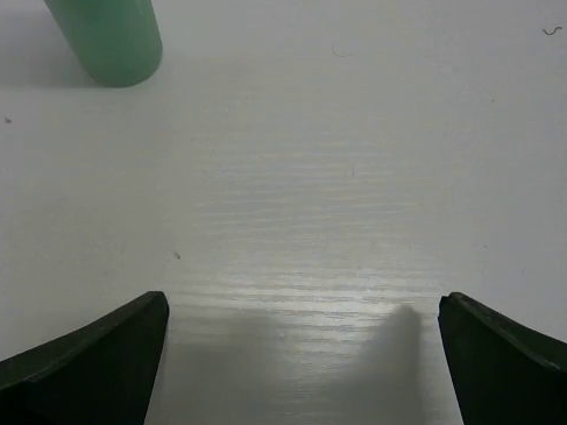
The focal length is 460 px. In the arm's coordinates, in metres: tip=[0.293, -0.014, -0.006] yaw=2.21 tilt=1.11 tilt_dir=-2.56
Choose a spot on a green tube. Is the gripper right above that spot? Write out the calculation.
Green tube: pixel (99, 13)
Going straight down, the gripper lands at: (300, 307)
Error right in the image ≈ -0.064 m
Error up in the image ≈ 0.084 m
Image right, in the arm's axes = (cos(yaw), sin(yaw)) = (cos(2.21), sin(2.21)) = (-0.597, 0.803)
Image up, in the arm's axes = (-sin(yaw), cos(yaw)) = (-0.803, -0.597)
Move = error right × image right + error up × image up = -0.064 × (-0.597, 0.803) + 0.084 × (-0.803, -0.597) = (-0.029, -0.102) m
New position = tip + move = (0.293, -0.014) + (-0.029, -0.102) = (0.264, -0.116) m
Distance to move = √((-0.029)² + (-0.102)²) = 0.106 m
Lined up (within 0.02 m)? 0.106 ≥ 0.02, so no
